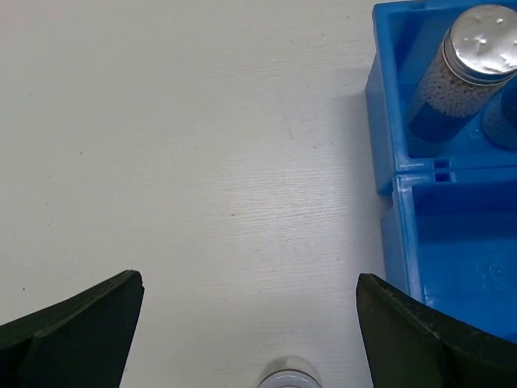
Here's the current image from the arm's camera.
| the blue bin at (483, 221) horizontal offset from tool tip | right by 23.3 centimetres |
| tool tip to the blue bin at (483, 221) along axis | 18.3 centimetres |
